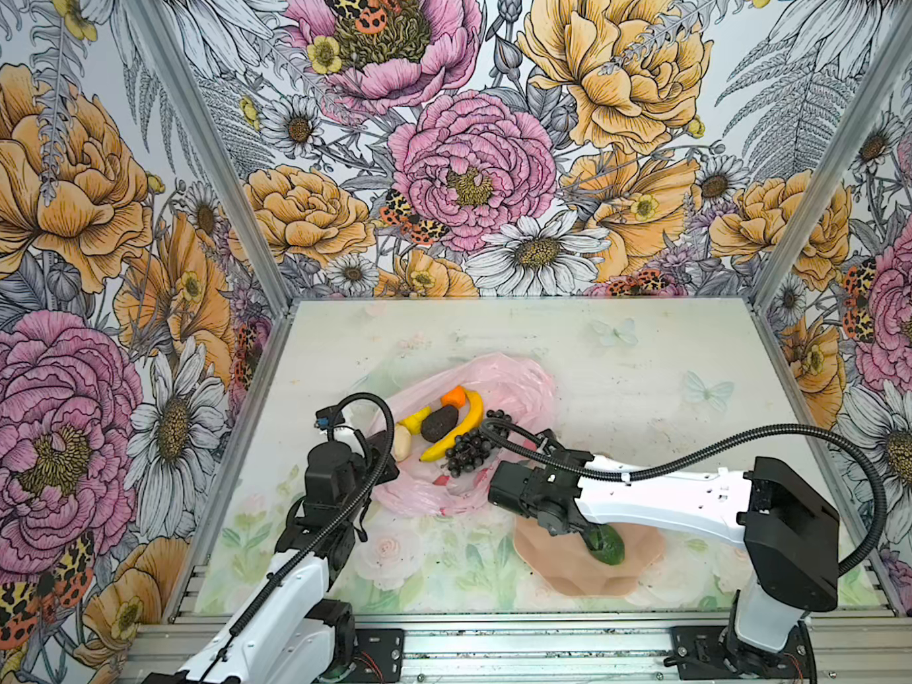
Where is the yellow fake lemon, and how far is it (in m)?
(414, 422), 0.957 m
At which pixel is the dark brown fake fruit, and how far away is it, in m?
(436, 423), 0.956 m
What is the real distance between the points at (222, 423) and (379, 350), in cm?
35.0
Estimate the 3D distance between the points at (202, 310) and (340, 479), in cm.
52.0
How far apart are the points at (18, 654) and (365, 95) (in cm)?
92.8
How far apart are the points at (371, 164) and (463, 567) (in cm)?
77.8
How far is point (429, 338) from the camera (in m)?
1.156
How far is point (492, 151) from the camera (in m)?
0.985
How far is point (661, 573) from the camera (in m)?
0.830
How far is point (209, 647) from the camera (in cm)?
46.3
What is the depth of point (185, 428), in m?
0.897
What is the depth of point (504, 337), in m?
1.174
